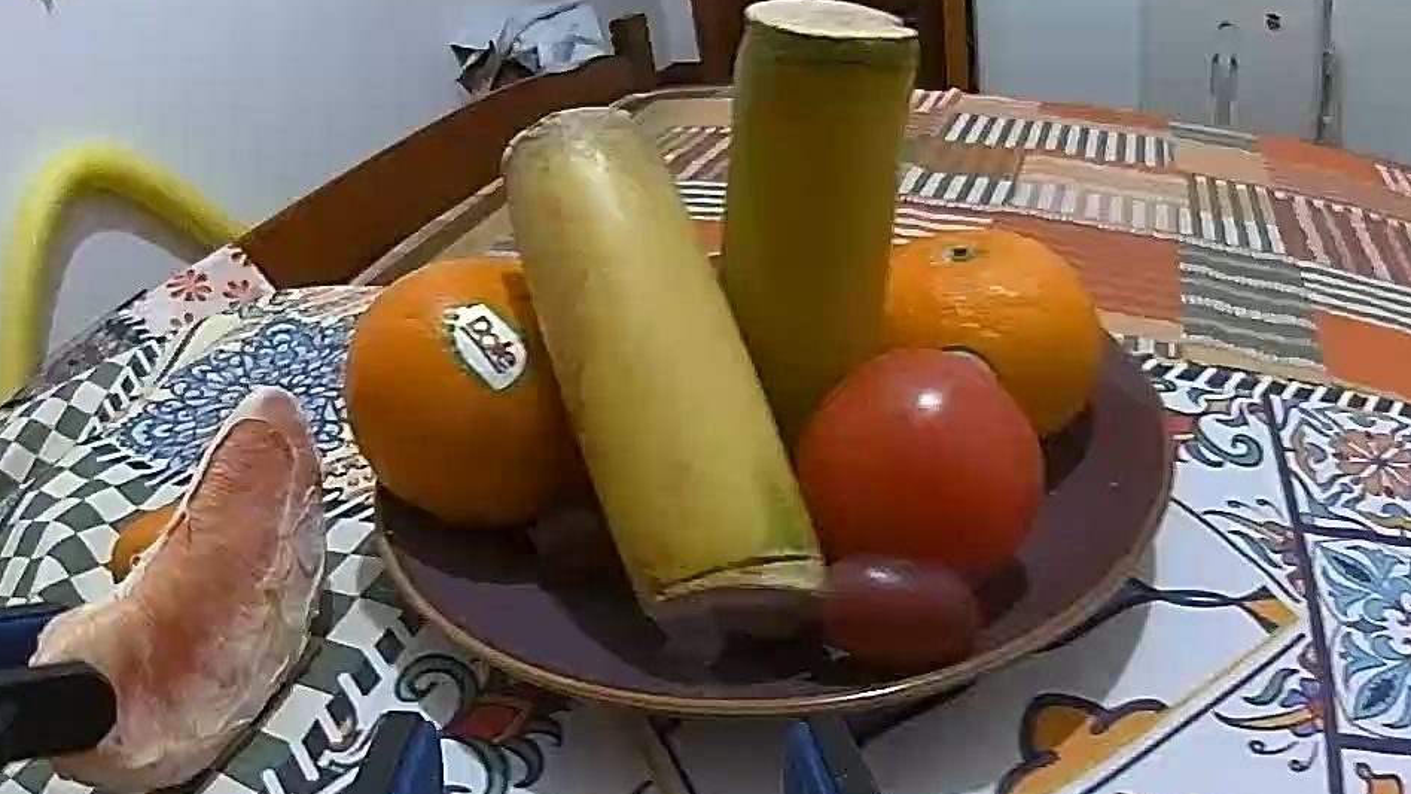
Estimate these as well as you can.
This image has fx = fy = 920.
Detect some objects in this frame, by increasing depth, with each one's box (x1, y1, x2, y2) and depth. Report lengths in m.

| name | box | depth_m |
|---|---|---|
| red tomato | [822, 557, 981, 673] | 0.147 |
| red tomato | [796, 349, 1043, 577] | 0.155 |
| orange fruit | [886, 226, 1104, 435] | 0.184 |
| dark brown plate | [378, 343, 1174, 718] | 0.186 |
| orange fruit | [347, 256, 580, 527] | 0.187 |

